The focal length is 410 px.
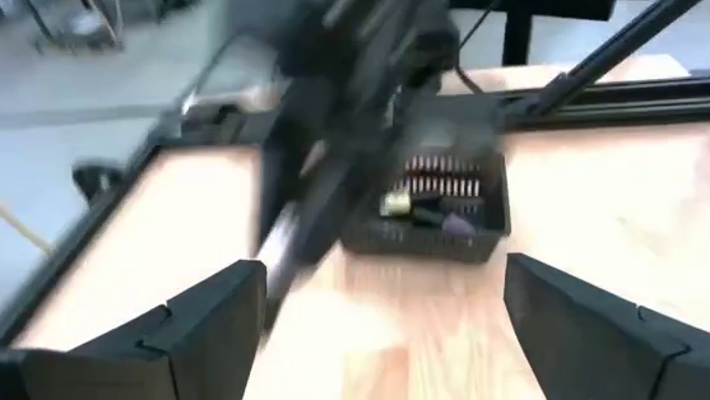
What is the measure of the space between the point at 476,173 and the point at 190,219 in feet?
1.011

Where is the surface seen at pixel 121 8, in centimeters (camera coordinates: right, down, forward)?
(-236.5, -194.5, 406.9)

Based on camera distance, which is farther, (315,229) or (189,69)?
(189,69)

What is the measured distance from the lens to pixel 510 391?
0.914 ft

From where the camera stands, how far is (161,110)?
2.542 metres

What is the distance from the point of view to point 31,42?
4.058 metres

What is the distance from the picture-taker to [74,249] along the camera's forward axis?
16.68 inches

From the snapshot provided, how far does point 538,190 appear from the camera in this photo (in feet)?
1.366

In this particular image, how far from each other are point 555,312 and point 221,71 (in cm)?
308.1

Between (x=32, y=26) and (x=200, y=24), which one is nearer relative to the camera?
(x=200, y=24)

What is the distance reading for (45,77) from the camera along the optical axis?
3277mm

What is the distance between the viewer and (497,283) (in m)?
0.342

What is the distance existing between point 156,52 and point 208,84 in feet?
3.264

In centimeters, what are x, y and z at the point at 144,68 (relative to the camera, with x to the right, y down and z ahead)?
(-162.2, -101.7, 311.3)

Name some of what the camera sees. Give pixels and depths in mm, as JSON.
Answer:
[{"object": "black tray", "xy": [435, 235], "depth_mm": 338}]

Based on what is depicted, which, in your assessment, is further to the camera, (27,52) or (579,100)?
(27,52)

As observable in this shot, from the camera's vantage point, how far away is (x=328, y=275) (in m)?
0.371

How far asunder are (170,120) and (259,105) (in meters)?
0.132
